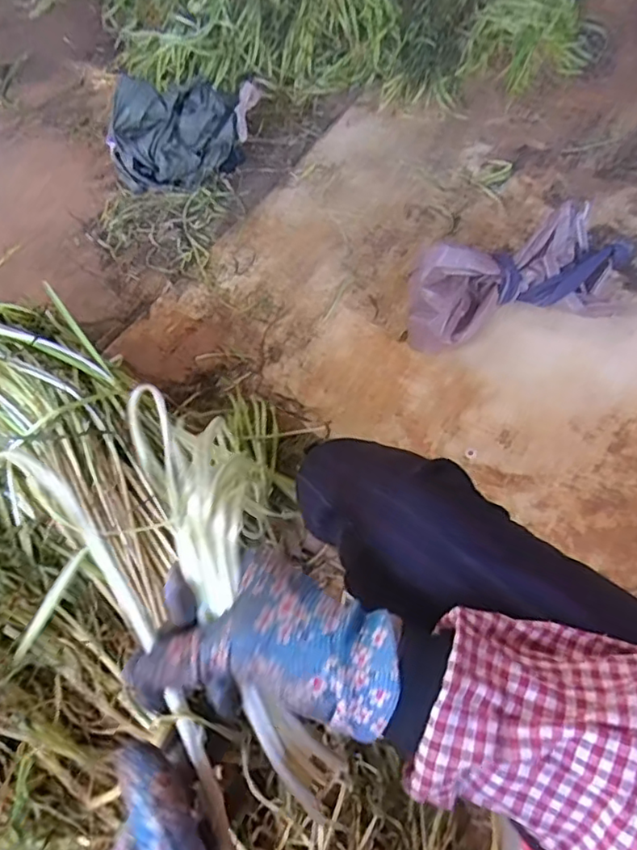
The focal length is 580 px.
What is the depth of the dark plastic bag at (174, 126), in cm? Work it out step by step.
Opposite edges: (107, 133), (247, 133)
True size ≈ 24.3 cm
Size in the image = 247 − 107 = 140 px
Distance from the camera = focal length × true size ÷ size in the image = 580 × 24.3 ÷ 140 = 100.7 cm
